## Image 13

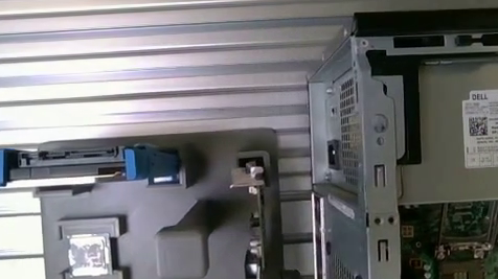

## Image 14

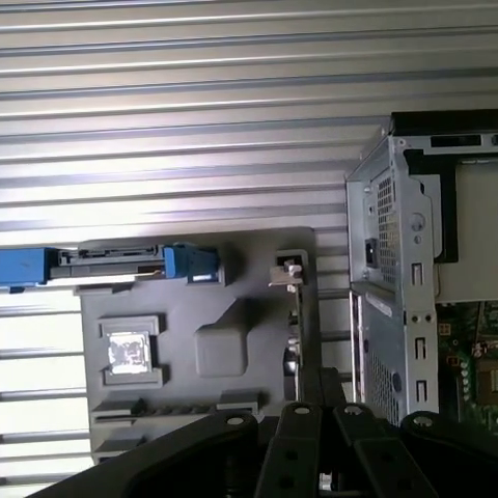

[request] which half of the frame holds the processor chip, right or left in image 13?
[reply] left
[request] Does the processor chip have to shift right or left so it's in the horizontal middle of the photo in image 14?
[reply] right
